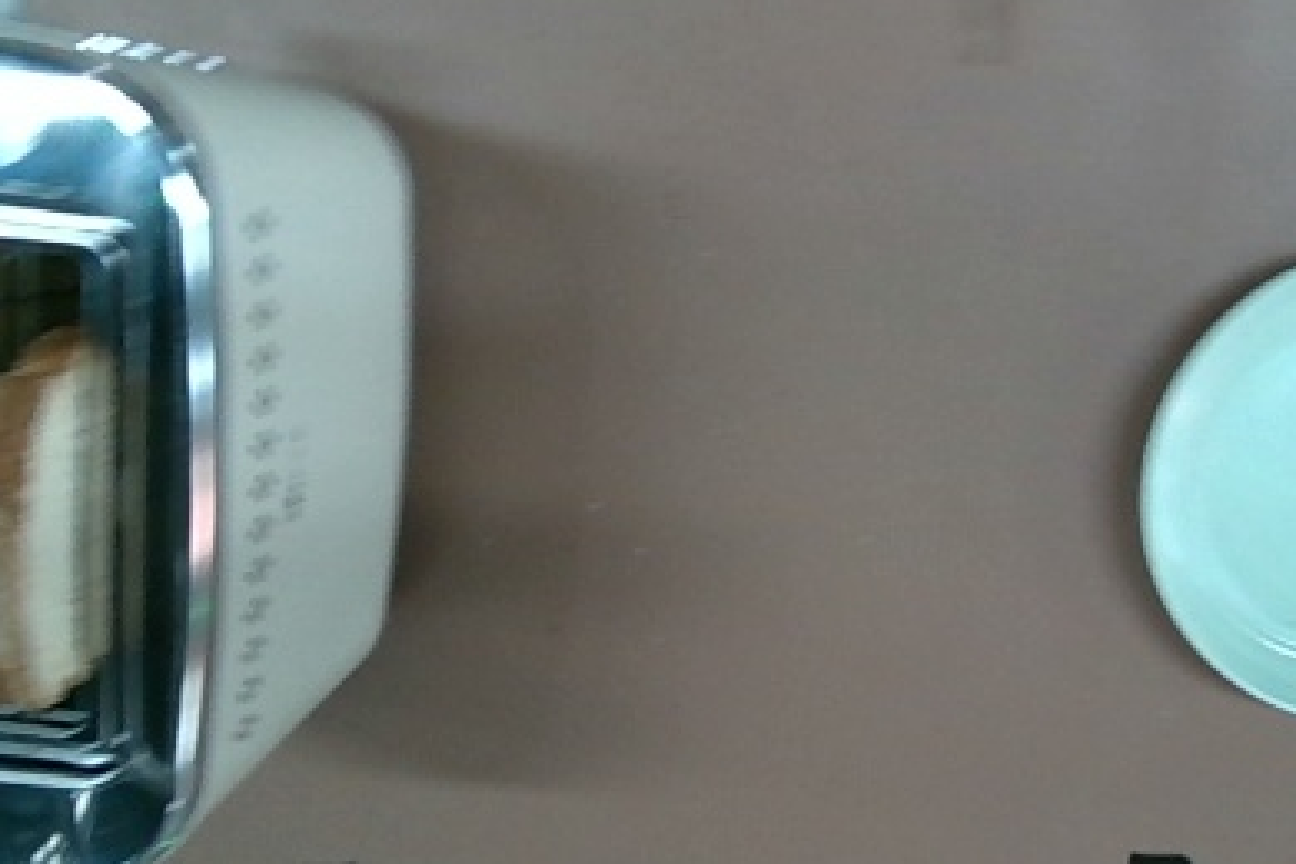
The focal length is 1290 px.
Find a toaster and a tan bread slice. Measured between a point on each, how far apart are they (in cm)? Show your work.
Toaster: pixel (88, 274), depth ≈ 34.3 cm
Tan bread slice: pixel (31, 530), depth ≈ 32.0 cm
Difference across the image ≈ 6.6 cm
Depth difference = 34.3 - 32.0 = 2.3 cm
Straight-line distance = √(difference across the image² + depth difference²) = √(6.6² + 2.3²) = 7.0 cm
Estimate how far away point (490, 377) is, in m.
0.532
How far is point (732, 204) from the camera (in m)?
0.520
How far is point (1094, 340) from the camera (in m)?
0.528
